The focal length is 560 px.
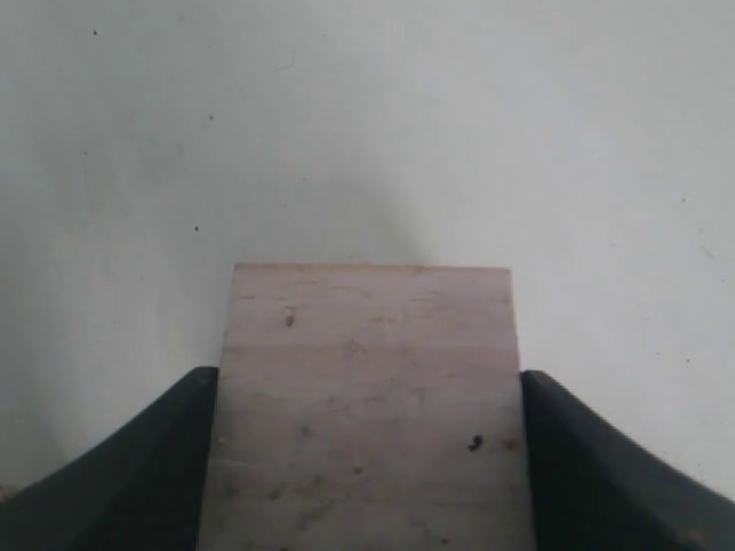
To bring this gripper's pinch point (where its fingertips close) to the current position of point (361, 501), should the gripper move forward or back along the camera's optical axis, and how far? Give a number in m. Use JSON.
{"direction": "back", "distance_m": 0.022}

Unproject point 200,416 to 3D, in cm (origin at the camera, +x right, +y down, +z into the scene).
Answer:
(-2.9, 2.8, 9.9)

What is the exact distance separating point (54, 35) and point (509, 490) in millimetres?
254

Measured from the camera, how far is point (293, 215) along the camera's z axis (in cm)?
20.0

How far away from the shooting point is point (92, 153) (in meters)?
0.214

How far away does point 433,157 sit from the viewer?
8.12 inches

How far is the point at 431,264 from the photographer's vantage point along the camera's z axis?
191mm

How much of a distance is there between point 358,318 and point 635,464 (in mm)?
53

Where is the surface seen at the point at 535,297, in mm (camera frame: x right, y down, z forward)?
(55, 14, 183)

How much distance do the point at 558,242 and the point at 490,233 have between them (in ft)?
0.073

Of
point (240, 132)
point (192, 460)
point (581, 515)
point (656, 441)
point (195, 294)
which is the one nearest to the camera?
point (581, 515)

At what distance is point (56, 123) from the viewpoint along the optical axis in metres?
0.220

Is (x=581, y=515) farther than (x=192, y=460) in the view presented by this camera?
No

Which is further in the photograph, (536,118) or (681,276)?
(536,118)

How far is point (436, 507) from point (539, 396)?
2.6cm

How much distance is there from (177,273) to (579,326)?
0.436 ft

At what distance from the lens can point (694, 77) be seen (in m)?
0.215

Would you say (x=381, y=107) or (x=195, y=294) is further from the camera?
(x=381, y=107)

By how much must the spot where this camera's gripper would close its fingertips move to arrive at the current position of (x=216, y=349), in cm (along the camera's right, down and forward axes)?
(-4.7, -0.1, 6.2)

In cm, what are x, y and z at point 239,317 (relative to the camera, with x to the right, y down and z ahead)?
(-2.5, 1.3, 11.3)

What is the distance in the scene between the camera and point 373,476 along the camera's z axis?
0.100 m

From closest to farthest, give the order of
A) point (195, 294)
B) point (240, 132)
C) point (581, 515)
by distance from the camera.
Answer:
point (581, 515), point (195, 294), point (240, 132)

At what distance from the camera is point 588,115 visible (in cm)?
21.0

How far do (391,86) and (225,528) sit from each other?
18.4 centimetres

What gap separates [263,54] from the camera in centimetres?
22.9

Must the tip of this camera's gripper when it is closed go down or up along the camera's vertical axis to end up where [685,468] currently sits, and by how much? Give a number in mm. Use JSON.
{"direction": "down", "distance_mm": 29}

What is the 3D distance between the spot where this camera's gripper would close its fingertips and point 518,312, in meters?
0.080
